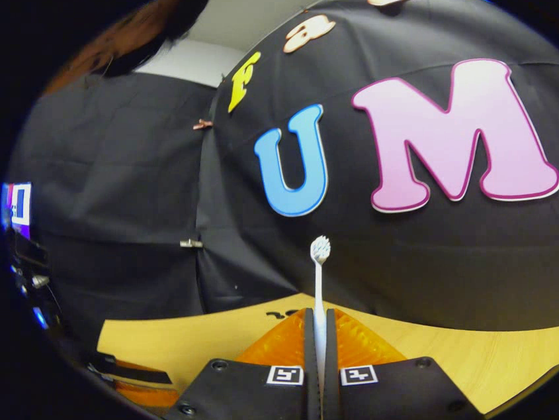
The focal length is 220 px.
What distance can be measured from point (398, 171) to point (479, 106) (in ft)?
0.70

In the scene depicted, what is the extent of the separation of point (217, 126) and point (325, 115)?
752 mm

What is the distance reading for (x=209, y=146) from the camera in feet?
3.49

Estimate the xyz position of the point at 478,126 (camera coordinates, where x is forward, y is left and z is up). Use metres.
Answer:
(0.196, -0.299, 0.155)

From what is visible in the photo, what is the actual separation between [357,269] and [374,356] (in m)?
0.44

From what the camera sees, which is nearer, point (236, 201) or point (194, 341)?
point (194, 341)

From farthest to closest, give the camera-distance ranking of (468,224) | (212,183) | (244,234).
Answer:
(212,183), (244,234), (468,224)

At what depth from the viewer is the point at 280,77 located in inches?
23.39

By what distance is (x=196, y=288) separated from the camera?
3.240 ft

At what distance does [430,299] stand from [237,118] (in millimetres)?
967

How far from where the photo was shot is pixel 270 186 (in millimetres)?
658

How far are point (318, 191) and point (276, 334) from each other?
436 mm

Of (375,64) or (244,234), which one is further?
(244,234)

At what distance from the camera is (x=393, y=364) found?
53mm

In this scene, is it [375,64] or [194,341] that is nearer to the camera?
[375,64]

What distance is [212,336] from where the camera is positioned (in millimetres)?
449

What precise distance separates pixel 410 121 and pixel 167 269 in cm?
118.1

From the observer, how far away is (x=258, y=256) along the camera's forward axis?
820mm

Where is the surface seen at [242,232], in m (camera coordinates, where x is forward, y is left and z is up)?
(0.863, 0.154, -0.101)

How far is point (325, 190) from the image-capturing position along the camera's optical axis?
489 millimetres

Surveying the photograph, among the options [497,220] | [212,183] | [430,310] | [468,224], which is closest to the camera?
[497,220]

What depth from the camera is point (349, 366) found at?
6.2 cm

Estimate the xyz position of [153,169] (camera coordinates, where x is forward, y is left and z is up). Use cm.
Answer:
(93.0, 65.2, 22.8)
